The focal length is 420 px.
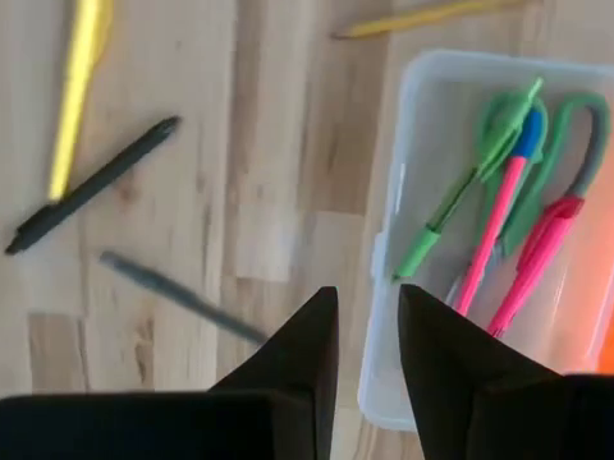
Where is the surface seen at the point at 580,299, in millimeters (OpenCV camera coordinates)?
(163, 42, 237)

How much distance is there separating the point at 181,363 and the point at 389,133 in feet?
0.681

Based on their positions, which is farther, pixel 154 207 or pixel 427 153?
pixel 154 207

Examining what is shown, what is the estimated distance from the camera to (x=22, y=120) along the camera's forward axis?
0.846 ft

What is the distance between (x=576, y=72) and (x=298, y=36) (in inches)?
5.76

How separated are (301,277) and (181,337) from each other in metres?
0.094

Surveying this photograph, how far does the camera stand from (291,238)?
0.262m

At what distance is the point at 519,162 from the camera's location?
218mm

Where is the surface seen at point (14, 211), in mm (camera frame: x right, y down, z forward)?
(-188, -12, 272)

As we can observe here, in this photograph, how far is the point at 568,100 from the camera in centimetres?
21.5

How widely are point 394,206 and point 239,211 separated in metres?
0.096

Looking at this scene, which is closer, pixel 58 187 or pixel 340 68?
pixel 340 68

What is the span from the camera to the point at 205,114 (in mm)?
248

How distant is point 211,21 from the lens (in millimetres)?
236

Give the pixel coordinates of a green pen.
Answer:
[444, 220]

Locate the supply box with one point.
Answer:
(412,141)

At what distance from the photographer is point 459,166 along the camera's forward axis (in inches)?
9.38

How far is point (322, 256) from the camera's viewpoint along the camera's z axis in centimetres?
26.3
